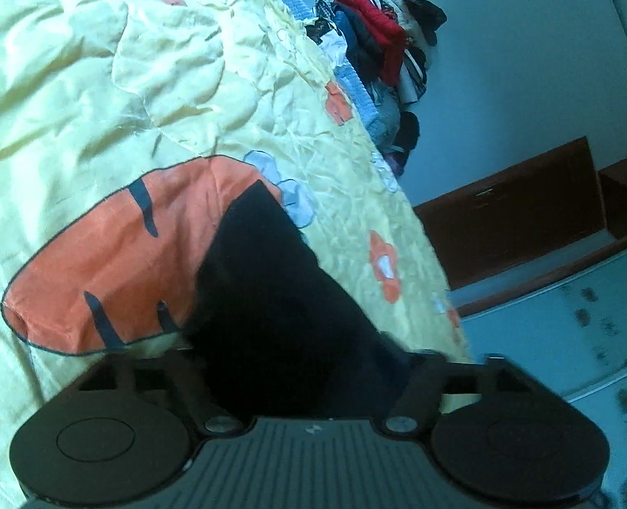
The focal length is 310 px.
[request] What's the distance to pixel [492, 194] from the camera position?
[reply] 2138 millimetres
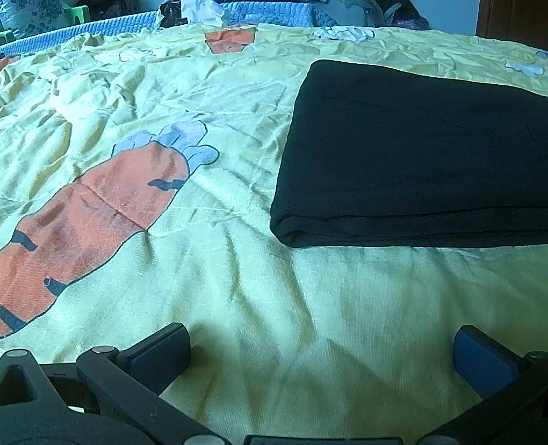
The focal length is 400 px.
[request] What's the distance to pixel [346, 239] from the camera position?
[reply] 180 millimetres
